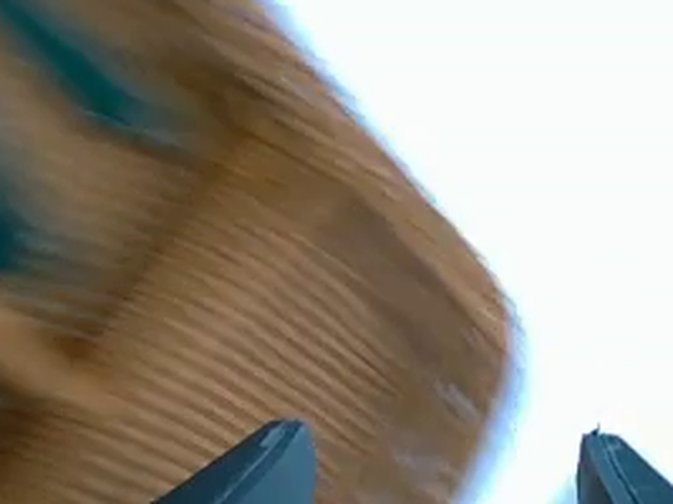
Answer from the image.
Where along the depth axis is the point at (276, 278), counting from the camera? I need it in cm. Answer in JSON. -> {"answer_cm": 32.8}
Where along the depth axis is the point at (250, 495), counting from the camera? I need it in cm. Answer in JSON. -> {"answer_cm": 11.5}
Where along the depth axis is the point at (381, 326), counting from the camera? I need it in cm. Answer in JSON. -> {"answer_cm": 34.1}
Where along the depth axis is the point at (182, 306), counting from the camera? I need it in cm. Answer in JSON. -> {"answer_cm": 30.9}
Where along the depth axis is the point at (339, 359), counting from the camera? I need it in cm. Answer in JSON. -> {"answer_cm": 34.1}
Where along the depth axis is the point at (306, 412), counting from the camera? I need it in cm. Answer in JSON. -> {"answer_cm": 33.4}
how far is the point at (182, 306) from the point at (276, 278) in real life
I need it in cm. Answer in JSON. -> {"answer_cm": 3.4}
